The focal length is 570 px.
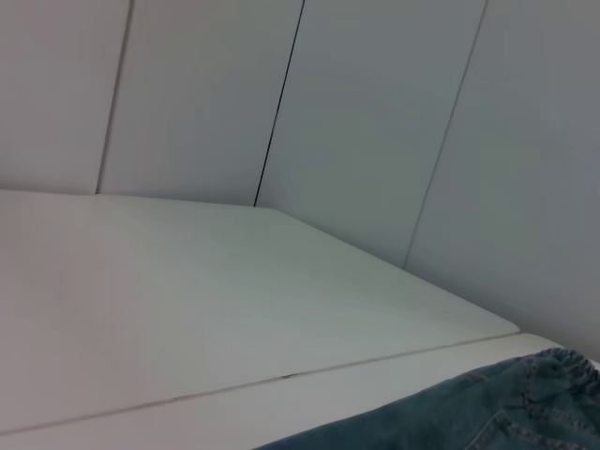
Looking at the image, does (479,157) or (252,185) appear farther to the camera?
(252,185)

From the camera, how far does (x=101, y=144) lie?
94.5 centimetres

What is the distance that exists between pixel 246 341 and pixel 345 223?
0.592 meters

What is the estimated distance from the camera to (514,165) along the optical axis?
0.893 meters

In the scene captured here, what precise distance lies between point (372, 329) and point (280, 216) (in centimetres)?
53.8

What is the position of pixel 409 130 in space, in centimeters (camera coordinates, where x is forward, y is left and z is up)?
(101.7, -20.4, 17.3)

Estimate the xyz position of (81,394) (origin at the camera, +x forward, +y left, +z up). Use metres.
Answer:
(0.396, 0.146, -0.114)

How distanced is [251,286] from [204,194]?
0.464m

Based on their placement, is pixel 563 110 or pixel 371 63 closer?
pixel 563 110

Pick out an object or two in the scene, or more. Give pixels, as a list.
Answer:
- shorts [488, 413]

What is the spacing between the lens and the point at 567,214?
0.836 meters

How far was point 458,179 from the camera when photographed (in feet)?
3.130

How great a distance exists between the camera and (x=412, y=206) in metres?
1.011

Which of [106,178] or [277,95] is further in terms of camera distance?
[277,95]

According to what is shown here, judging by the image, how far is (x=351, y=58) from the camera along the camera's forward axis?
1.102 metres

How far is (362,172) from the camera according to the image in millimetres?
1081

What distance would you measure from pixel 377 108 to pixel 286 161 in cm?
23.7

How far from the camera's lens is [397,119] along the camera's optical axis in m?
1.035
